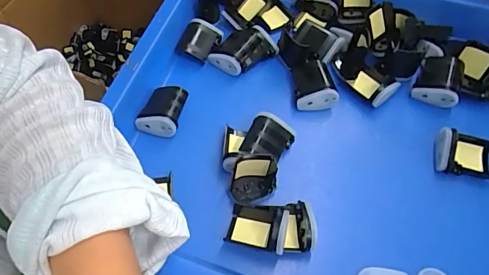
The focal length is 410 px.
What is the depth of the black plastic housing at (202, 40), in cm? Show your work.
Opposite edges: (209, 23), (191, 57)
True span: about 3.8 cm
Apparent span = sqrt((209 - 191)^2 + (57 - 23)^2) = 38 px
Depth = focal length * true span / apparent span = 410 * 3.8 / 38 = 41.0 cm
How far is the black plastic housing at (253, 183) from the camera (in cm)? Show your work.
Opposite edges: (252, 154), (252, 204)
True span: about 3.7 cm
Apparent span = 204 - 154 = 50 px
Depth = focal length * true span / apparent span = 410 * 3.7 / 50 = 30.3 cm
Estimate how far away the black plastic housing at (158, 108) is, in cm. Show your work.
Opposite edges: (170, 85), (154, 135)
True span: about 4.6 cm
Apparent span = sqrt((170 - 154)^2 + (135 - 85)^2) = 52 px
Depth = focal length * true span / apparent span = 410 * 4.6 / 52 = 36.3 cm
